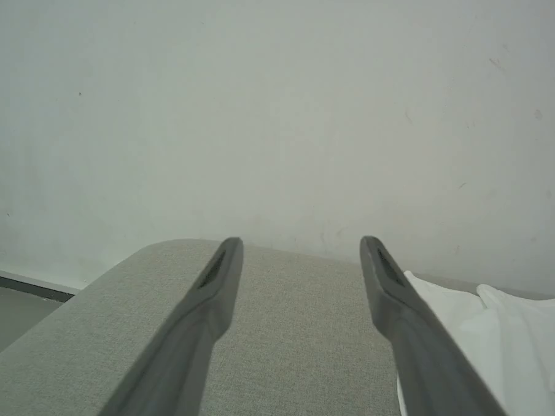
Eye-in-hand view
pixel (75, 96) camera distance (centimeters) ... 64.7
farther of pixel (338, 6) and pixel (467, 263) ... pixel (467, 263)
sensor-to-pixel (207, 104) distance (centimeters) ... 57.8
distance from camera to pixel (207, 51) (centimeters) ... 54.0
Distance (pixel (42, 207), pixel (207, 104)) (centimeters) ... 53.3
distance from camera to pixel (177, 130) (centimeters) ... 61.7
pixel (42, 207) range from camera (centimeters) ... 79.6
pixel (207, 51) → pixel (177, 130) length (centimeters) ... 16.2
